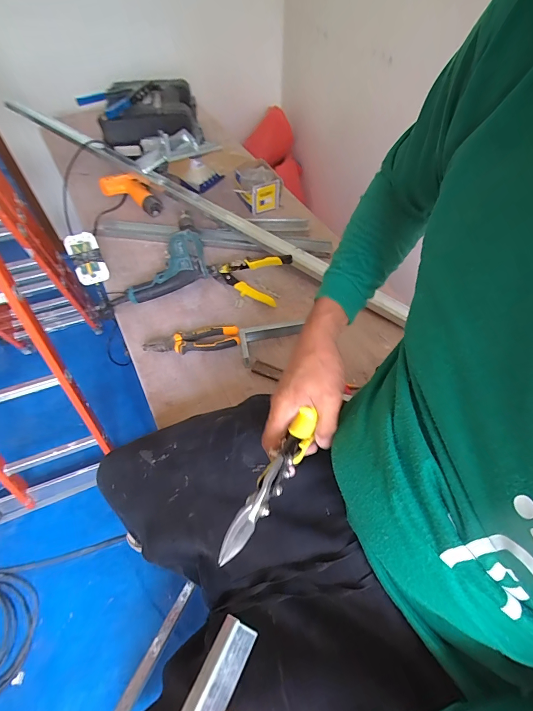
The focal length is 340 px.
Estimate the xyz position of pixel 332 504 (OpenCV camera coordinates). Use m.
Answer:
(0.076, 0.171, 0.394)

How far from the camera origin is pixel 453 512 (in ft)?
0.811

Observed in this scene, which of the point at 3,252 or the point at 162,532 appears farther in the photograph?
the point at 3,252

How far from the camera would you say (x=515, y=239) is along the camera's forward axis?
7.97 inches

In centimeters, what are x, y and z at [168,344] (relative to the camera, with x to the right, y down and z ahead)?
(-19.7, -2.1, 69.0)

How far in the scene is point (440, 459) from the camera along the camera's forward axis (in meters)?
0.260

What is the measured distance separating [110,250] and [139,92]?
1.817ft

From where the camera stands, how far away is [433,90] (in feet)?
0.992

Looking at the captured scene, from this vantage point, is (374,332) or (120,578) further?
(120,578)

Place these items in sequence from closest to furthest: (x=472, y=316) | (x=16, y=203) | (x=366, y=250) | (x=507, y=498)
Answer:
1. (x=507, y=498)
2. (x=472, y=316)
3. (x=366, y=250)
4. (x=16, y=203)

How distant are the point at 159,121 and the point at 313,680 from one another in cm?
137.2

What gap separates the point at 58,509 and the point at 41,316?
750 mm

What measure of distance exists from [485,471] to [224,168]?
36.48 inches

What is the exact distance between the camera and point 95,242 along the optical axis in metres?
0.809

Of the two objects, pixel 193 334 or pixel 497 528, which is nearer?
pixel 497 528

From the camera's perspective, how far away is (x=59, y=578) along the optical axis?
1.046 metres

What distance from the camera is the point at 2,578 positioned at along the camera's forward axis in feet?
3.383

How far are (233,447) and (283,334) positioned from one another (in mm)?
325

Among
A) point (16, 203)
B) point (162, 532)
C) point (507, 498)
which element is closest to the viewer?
point (507, 498)

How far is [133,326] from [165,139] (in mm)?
538

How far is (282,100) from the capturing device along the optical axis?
4.821 ft

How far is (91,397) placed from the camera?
1355 mm

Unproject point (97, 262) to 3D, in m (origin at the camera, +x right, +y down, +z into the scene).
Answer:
(-0.389, -0.214, 0.791)
